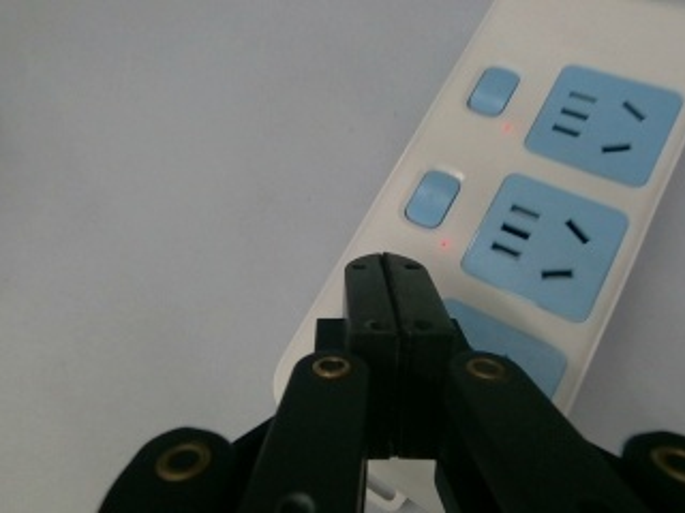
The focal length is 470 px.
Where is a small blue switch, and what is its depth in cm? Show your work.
Pixel: (433, 197)
Edge pixels: (417, 225), (447, 173)
Size in the image = √((447 - 417)² + (225 - 173)²) = 60 px
Actual size ≈ 1.8 cm
Depth = focal length × actual size / size in the image = 470 × 1.8 / 60 = 14.1 cm
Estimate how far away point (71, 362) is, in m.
0.178
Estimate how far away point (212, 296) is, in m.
0.174
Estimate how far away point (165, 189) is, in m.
0.197
